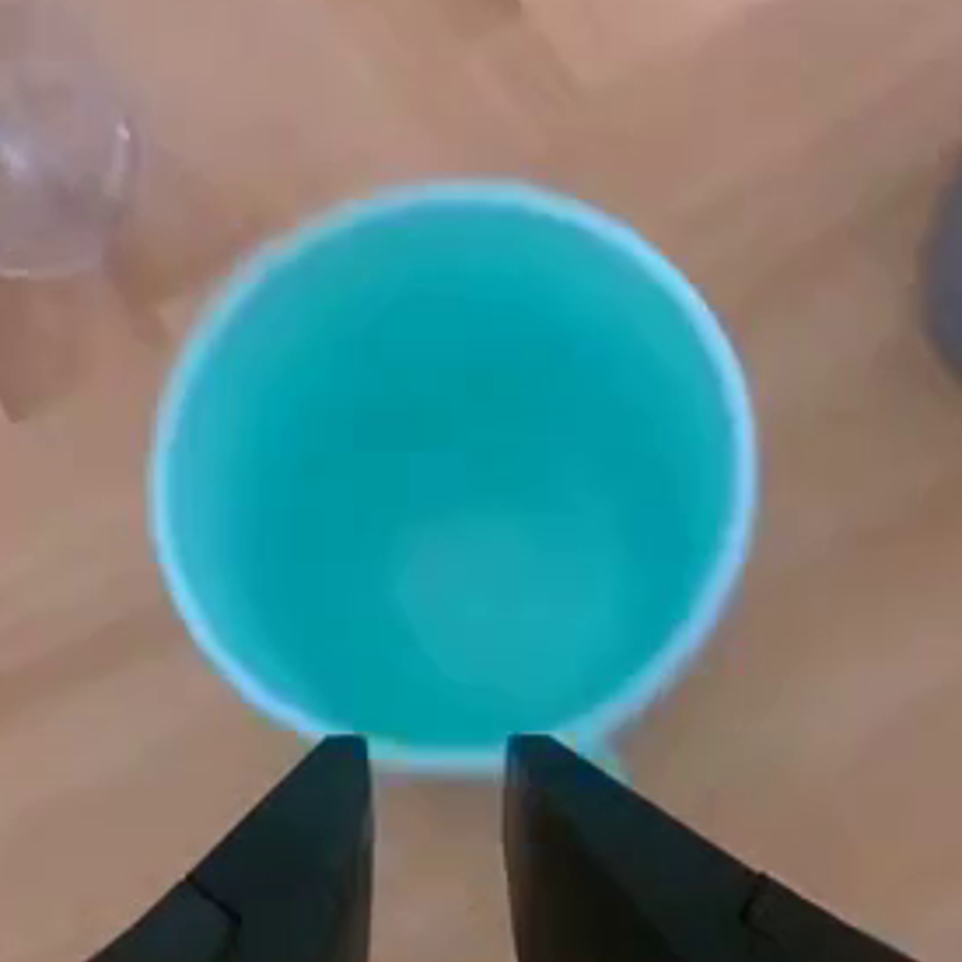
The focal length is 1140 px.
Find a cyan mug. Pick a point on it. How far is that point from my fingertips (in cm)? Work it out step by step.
Where the fingertips would meet: at (461, 780), depth ≈ 10.9 cm
Cyan mug: at (460, 439), depth ≈ 22.9 cm
Forward = object depth − fingertip depth = 22.9 − 10.9 = 12.0 cm
Right of the fingertips ≈ 1.1 cm
Down from the fingertips ≈ -4.8 cm
Total distance = √(forward² + right² + down²) = √(12.0² + 1.1² + (-4.8)²) = 13.0 cm
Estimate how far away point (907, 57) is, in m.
0.248
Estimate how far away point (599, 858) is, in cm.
8.1
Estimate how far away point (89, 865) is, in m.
0.252
